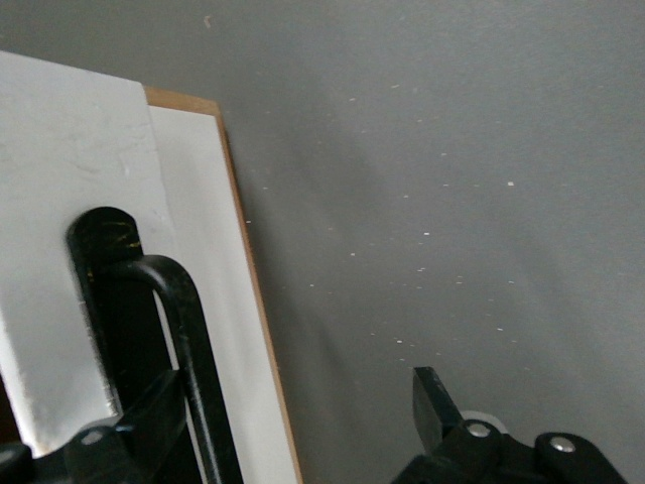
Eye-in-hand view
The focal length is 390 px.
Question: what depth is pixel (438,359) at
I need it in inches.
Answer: Looks like 10.9 in.

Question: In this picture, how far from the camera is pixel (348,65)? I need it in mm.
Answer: Close to 255 mm.

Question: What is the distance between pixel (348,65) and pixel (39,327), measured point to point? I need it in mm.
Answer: About 222 mm, straight-line.

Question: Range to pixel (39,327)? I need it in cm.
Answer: Looks like 13.4 cm.

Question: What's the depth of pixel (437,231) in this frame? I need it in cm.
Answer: It's about 25.9 cm away.

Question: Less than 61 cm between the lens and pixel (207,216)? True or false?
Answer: True

